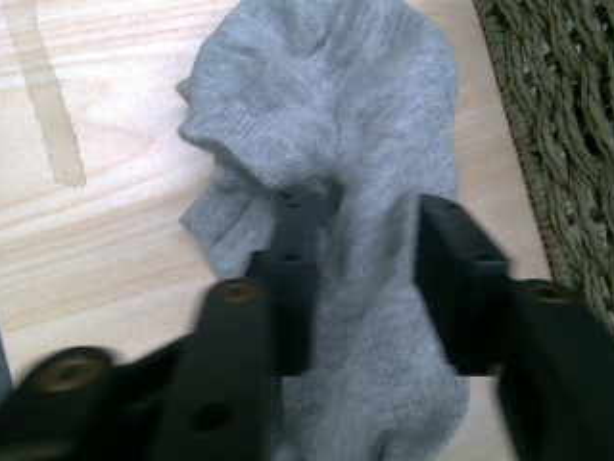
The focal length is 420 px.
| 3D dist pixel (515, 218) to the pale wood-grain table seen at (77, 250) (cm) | 15 |
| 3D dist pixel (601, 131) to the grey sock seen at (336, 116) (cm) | 8 |
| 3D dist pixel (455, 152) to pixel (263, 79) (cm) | 7 |
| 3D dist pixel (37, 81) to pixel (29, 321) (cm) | 8 |
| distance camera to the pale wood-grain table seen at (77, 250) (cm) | 14 |
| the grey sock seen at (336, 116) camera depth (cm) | 13 |
